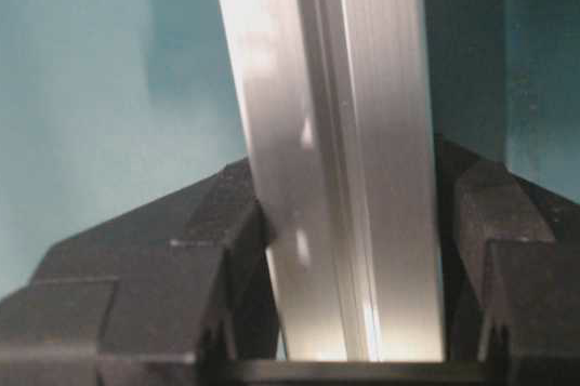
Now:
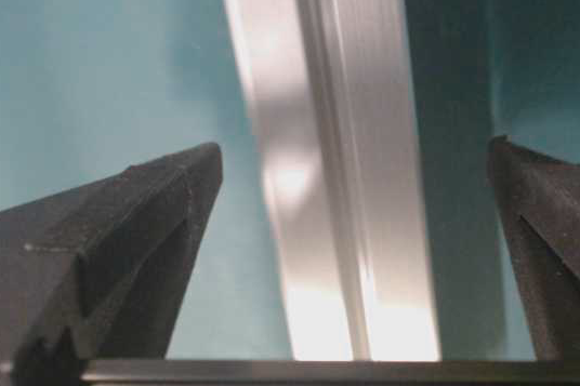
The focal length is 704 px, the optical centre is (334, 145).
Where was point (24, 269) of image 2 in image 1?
on the gripper
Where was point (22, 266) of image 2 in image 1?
on the gripper
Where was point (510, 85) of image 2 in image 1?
[523, 32]
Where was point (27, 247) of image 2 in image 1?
on the gripper
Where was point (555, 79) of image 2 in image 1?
[575, 24]
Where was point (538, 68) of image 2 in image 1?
[556, 12]
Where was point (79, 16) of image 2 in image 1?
out of view
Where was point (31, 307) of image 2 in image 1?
on the gripper
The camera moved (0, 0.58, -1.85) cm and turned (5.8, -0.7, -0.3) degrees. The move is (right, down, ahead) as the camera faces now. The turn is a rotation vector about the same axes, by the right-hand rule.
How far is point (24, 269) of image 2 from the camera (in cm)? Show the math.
Same point in image 1: it moves with the camera, so can't triangulate
Depth ≈ 8.6 cm
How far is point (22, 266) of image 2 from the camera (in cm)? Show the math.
Same point in image 1: it moves with the camera, so can't triangulate
Depth ≈ 8.7 cm
